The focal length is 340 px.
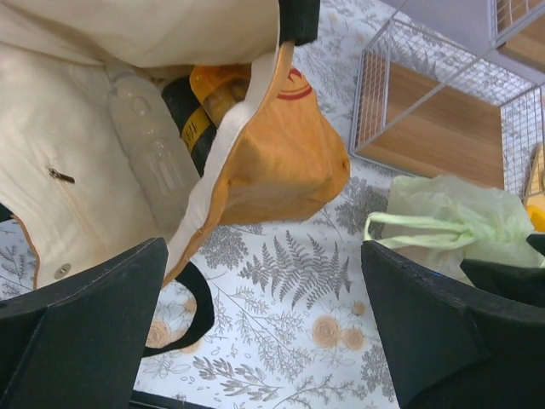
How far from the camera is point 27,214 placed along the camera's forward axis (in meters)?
0.23

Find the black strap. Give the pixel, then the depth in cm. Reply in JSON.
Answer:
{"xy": [200, 307], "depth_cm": 38.9}

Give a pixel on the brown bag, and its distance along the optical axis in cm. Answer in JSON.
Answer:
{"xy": [281, 170], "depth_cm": 23.5}

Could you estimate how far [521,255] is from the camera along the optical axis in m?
0.35

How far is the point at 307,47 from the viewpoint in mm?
532

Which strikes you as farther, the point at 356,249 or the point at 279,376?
the point at 356,249

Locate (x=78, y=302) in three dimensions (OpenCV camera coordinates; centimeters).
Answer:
(-4.6, 2.3, 8.1)

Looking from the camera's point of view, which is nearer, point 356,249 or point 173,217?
point 173,217

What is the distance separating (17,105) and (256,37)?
0.19m

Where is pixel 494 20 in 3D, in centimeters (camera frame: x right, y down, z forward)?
(20.3, -16.7, 29.3)

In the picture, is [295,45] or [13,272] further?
[13,272]

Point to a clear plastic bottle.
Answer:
(149,141)

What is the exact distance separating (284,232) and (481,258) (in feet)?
0.75

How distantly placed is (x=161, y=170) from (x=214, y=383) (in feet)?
0.81

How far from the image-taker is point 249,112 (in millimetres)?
162

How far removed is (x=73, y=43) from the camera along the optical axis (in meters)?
0.30

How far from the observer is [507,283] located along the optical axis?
282mm

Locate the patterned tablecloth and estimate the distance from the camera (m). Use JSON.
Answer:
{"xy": [289, 280], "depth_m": 0.431}

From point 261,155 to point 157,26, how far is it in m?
0.14

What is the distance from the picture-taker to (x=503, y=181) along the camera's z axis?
571 mm

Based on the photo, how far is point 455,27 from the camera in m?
0.63
